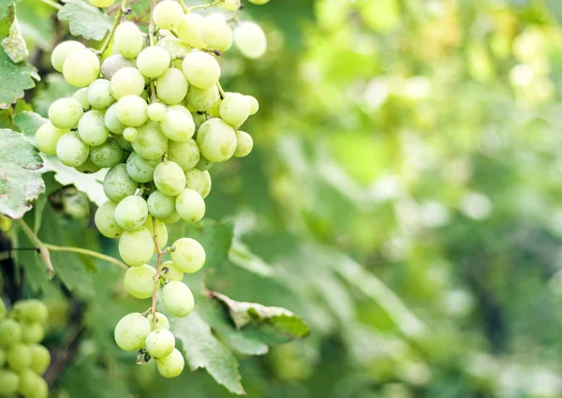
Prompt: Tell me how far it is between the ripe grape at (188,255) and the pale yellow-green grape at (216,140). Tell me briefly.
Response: About 5.7 centimeters, straight-line.

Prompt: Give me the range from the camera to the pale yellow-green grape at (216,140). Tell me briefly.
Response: The pale yellow-green grape at (216,140) sits about 48.1 centimeters away.

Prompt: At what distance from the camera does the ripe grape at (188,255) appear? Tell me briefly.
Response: About 48.9 centimeters.

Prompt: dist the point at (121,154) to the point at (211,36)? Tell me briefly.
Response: They're about 7.1 centimeters apart.

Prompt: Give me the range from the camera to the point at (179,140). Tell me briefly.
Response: Roughly 47.0 centimeters.

